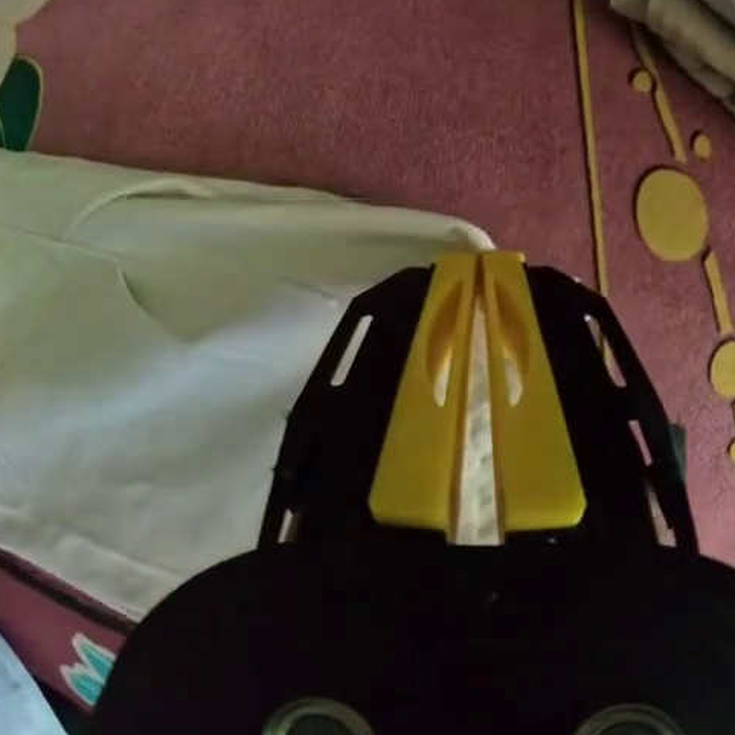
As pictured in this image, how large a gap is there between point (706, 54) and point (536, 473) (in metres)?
0.27

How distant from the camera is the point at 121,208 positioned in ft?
0.71

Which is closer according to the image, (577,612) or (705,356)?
(577,612)

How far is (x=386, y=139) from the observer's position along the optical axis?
21.4 centimetres

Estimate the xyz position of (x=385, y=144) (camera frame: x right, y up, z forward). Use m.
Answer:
(0.006, 0.121, 0.214)

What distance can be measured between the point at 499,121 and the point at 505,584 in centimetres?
23.3

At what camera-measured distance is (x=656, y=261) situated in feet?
0.66

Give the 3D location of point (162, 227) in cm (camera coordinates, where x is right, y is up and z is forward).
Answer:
(-11.5, 6.9, 21.8)

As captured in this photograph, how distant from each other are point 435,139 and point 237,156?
115mm

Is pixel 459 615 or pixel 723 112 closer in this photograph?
pixel 459 615

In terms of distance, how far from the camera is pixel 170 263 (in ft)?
0.74

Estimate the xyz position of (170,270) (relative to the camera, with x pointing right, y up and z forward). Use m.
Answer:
(-0.111, 0.047, 0.225)

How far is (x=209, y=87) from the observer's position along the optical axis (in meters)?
0.22

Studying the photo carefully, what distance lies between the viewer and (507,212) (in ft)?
0.69

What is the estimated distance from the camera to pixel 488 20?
7.78 inches

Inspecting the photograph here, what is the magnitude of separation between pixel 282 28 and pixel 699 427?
36.1 centimetres

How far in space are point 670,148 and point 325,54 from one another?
223 mm

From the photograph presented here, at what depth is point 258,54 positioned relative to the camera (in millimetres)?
217

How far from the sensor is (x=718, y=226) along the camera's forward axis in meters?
0.19

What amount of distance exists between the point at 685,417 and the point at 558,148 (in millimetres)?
179
